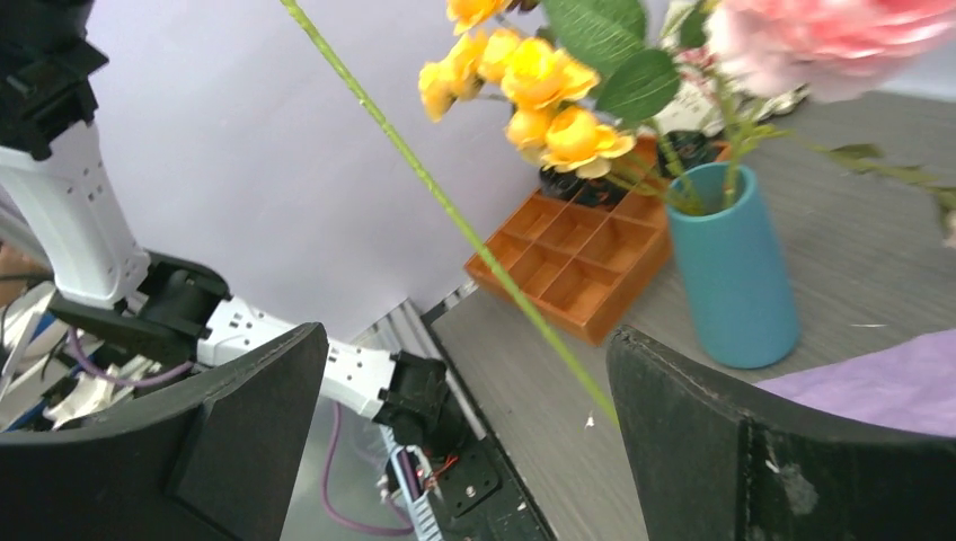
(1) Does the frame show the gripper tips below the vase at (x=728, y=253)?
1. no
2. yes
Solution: 2. yes
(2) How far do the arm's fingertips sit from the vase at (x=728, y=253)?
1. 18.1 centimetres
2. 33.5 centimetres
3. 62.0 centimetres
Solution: 2. 33.5 centimetres
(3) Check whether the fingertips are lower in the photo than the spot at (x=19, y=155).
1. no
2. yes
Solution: 2. yes
